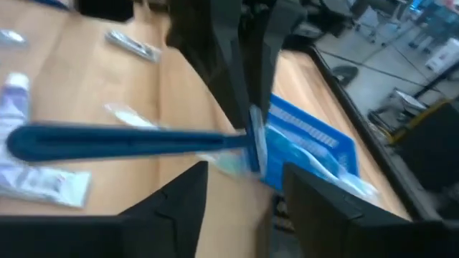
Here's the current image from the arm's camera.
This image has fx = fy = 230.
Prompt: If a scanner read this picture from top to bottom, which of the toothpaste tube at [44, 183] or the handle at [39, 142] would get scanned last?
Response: the toothpaste tube

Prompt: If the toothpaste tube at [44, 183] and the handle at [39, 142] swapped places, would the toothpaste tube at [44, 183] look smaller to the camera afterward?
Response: no

